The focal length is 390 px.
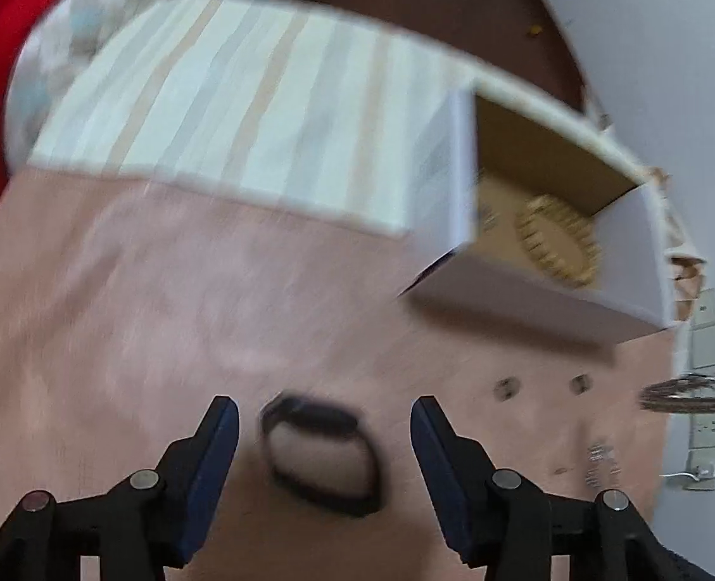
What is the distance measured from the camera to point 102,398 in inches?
6.44

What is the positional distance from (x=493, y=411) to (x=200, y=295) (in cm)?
18.5

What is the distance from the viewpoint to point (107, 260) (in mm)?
185

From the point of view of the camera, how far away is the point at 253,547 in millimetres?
163

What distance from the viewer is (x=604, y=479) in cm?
23.1

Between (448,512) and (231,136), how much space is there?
0.237 meters

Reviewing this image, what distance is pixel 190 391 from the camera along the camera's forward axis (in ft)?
0.588

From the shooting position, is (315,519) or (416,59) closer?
(315,519)

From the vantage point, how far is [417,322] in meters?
0.225

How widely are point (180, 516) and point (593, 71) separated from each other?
63.90 inches

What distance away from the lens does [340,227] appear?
23.0cm

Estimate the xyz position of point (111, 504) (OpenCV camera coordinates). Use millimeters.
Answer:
(-49, 44, 58)

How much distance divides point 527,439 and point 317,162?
0.736ft

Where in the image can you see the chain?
[700,393]

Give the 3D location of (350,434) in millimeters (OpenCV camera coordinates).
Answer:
(-3, 76, 195)

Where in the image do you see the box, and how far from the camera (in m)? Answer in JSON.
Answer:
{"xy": [529, 303], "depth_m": 0.208}

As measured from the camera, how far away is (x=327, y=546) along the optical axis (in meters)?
0.173

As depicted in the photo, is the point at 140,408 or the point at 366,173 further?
the point at 366,173

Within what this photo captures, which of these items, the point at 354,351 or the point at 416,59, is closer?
the point at 354,351

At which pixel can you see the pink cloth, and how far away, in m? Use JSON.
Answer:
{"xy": [99, 316], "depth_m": 0.175}

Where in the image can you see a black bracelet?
(323, 459)
